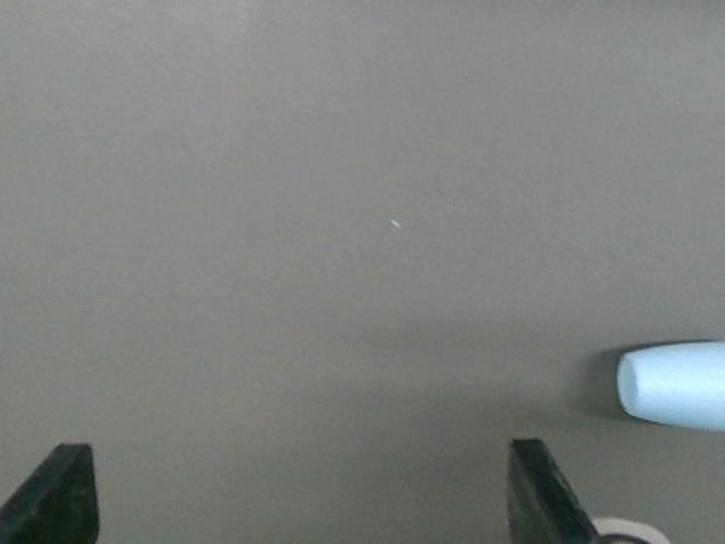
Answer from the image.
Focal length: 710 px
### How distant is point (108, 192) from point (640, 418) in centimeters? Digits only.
51.2

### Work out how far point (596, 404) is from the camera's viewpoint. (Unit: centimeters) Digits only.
65.3

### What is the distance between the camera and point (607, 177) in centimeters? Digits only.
61.0

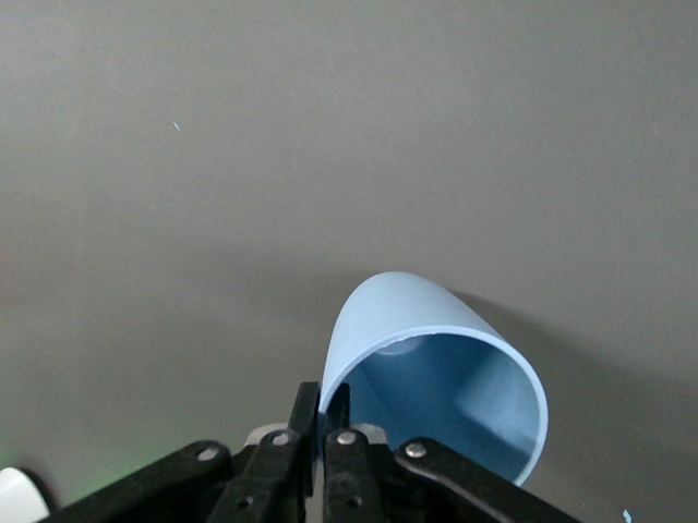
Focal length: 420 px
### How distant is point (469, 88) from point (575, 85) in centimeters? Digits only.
5.5

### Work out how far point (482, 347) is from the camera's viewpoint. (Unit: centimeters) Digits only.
20.0

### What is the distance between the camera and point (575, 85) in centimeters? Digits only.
21.9

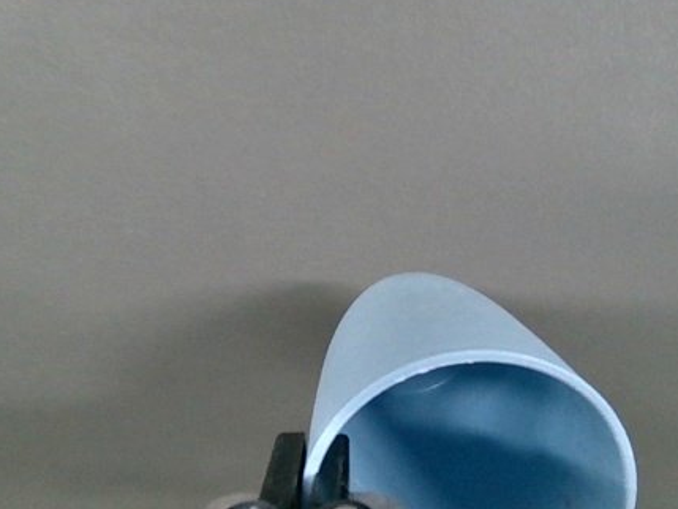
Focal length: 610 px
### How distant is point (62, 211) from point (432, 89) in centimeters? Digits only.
16.4

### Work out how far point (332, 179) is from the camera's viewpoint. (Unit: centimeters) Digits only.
26.8

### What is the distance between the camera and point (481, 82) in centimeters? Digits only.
26.8

